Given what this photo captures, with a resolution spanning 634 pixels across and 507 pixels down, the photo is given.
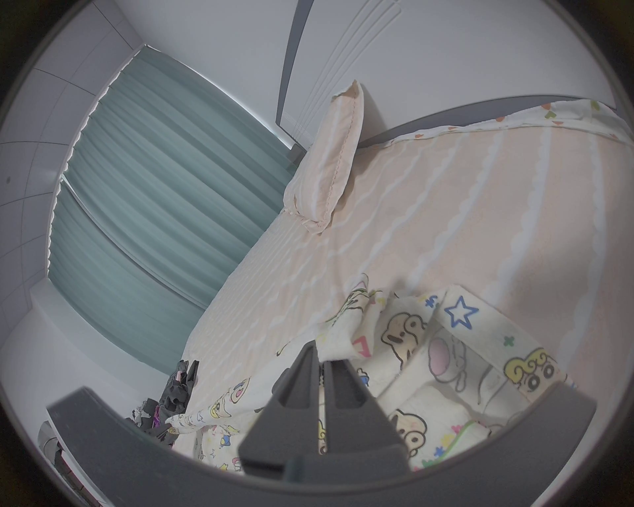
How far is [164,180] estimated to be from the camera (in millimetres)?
1113

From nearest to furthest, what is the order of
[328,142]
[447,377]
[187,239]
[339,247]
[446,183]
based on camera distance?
[447,377] → [446,183] → [339,247] → [328,142] → [187,239]

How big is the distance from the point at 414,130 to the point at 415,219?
1.116 feet

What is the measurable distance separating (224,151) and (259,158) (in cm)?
32.0

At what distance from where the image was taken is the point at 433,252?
0.165 metres

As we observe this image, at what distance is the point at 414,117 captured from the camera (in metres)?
0.334

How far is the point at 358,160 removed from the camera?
0.542 m

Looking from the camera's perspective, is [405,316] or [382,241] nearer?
[405,316]

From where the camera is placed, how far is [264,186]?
143.4 cm

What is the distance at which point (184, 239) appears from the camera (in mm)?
1327

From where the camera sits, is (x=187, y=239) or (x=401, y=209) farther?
(x=187, y=239)

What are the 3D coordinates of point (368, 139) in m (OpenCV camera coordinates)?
(0.191, -0.422, 0.546)

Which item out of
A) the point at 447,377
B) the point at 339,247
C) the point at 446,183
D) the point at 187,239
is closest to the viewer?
the point at 447,377

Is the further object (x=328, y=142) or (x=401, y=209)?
(x=328, y=142)

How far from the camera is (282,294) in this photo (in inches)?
14.28

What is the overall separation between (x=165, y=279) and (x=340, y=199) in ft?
6.086

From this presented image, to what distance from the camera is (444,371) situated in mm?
91

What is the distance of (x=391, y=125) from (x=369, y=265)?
1.529 ft

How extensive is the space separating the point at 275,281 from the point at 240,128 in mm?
1494

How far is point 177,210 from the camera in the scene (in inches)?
48.69

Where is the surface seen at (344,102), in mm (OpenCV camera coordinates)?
(80, -429, 386)

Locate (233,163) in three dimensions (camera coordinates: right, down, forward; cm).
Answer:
(-72.0, -78.0, 128.5)

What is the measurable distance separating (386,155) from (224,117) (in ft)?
5.028
